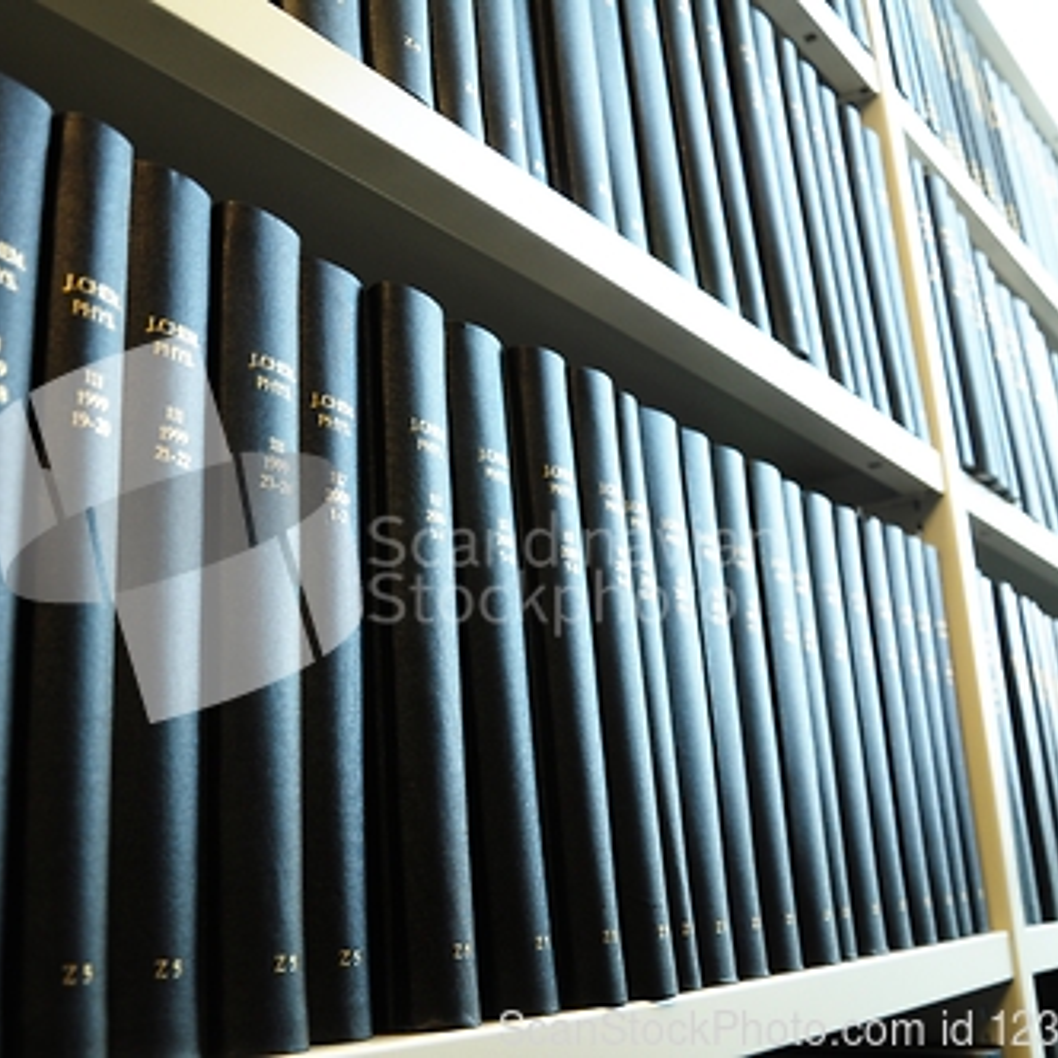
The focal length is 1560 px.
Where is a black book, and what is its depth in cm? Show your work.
Location: (339, 661)
Edge pixels: (333, 266), (339, 1037)
Apparent size = √((339 - 333)² + (1037 - 266)²) = 771 px
True size ≈ 30.2 cm
Distance from the camera = focal length × true size / apparent size = 1560 × 30.2 / 771 = 61.1 cm
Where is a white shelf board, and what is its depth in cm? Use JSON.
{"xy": [1024, 269], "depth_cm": 131.3}
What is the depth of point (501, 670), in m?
0.668
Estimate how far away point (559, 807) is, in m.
0.679
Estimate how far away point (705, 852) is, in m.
0.725
